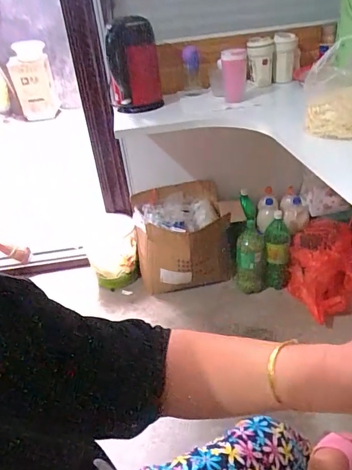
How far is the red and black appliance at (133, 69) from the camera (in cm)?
124.5
